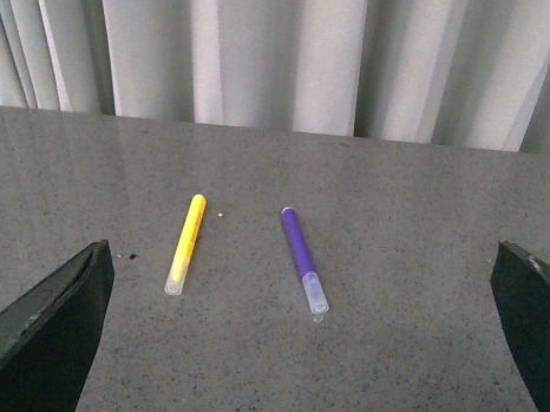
Query: To slide the purple pen seen at (316, 299) toward the yellow-green pen seen at (175, 283), which way should I push it, left or right, from the camera's view?
(A) right (B) left
Result: (B)
Query: If someone blew on the yellow-green pen seen at (175, 283) from the side facing the middle of the photo, which way would it drift in the image, left or right?
(A) left (B) right
Result: (A)
